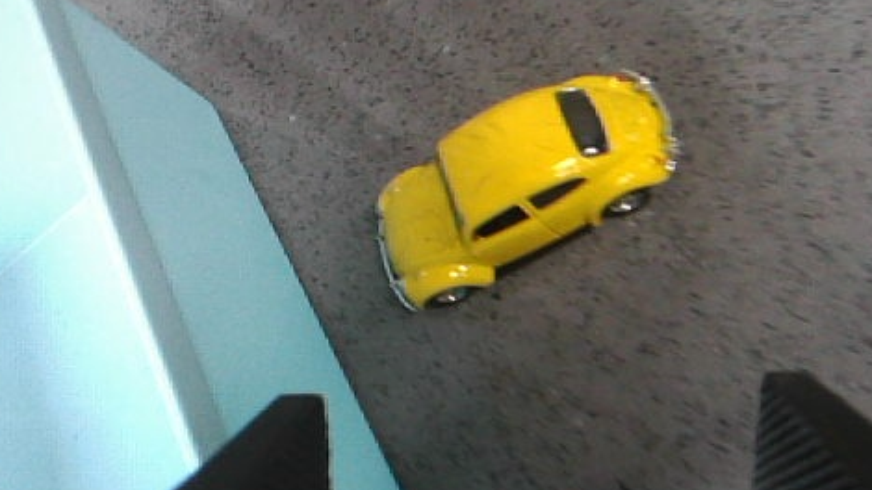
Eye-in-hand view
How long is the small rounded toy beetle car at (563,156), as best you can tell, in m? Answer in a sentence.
The overall length of the small rounded toy beetle car at (563,156) works out to 0.111 metres.
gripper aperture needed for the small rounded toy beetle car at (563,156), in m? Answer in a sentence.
Edge to edge, the small rounded toy beetle car at (563,156) spans 0.048 metres.
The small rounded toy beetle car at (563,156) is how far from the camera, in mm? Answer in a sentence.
Measured from the camera, the small rounded toy beetle car at (563,156) is 280 millimetres away.
